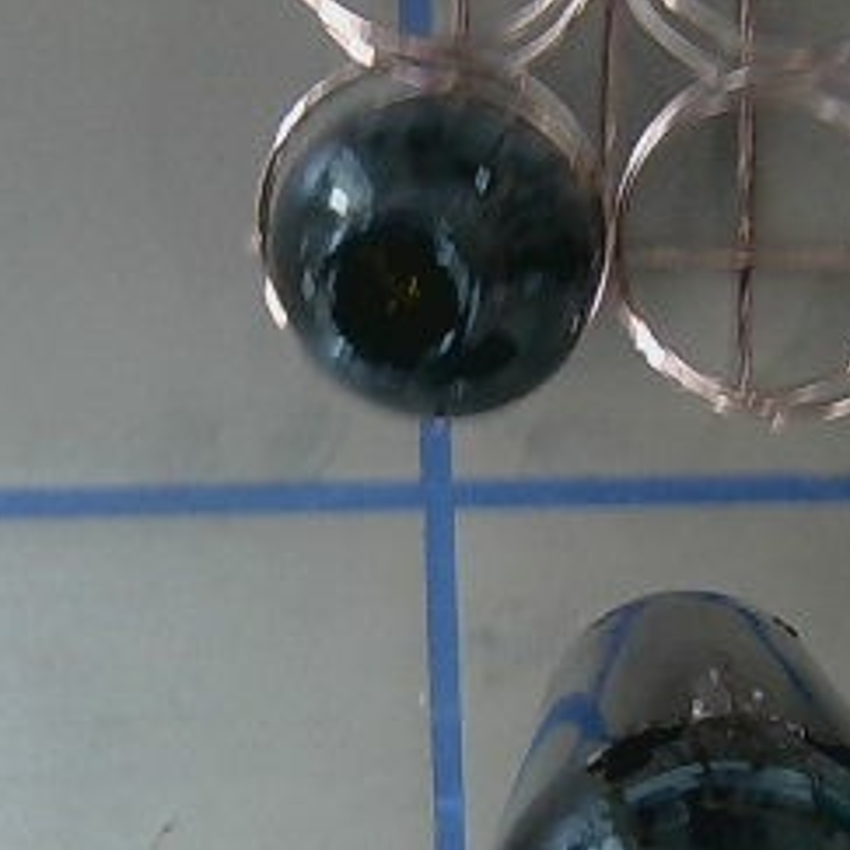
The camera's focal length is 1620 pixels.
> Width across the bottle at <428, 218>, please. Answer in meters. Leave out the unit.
0.071
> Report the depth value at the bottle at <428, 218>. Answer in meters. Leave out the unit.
0.252
